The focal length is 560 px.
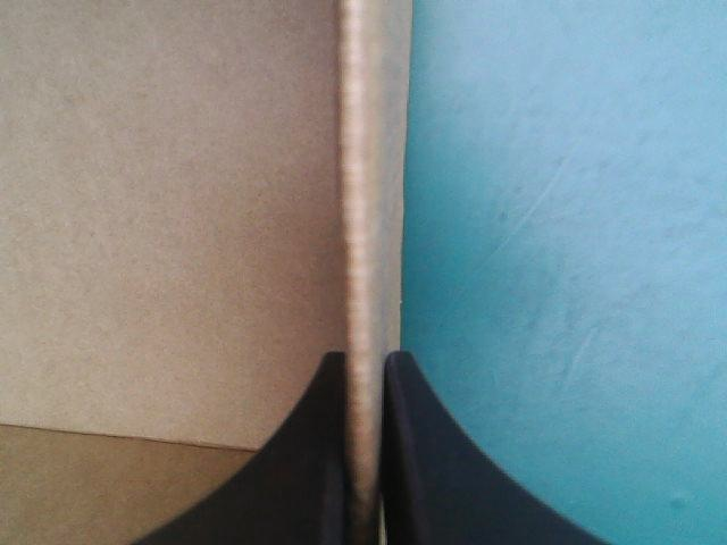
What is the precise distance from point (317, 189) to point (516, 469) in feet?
0.403

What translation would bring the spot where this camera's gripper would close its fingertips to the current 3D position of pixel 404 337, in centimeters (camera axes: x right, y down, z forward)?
(1.4, 0.0, 7.6)

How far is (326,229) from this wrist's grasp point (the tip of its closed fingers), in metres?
0.068

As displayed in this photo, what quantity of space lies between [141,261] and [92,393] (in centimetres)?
5.4

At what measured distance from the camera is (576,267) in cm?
18.7

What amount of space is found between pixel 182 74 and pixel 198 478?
0.131 meters

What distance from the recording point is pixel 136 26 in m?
0.177

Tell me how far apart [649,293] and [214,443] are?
0.157m

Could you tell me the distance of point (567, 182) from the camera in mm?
183

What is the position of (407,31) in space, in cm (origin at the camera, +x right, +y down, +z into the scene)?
(1.4, -6.6, 17.3)

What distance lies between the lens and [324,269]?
0.593 ft

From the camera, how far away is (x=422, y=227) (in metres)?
0.191

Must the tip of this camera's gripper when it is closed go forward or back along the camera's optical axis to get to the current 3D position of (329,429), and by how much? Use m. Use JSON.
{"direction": "back", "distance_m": 0.036}

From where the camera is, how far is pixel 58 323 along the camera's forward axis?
20.1 cm

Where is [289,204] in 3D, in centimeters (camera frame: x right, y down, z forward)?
(-2.3, -1.3, 17.8)

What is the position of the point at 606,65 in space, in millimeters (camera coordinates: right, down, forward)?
(75, -56, 174)

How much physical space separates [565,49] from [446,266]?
7.8 cm

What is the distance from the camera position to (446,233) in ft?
0.625

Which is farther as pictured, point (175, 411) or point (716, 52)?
point (175, 411)

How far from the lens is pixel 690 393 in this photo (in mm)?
190

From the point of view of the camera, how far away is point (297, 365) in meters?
0.189

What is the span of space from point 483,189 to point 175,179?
3.96 inches

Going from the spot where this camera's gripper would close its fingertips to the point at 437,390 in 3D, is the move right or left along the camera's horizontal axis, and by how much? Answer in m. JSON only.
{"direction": "right", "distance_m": 0.026}
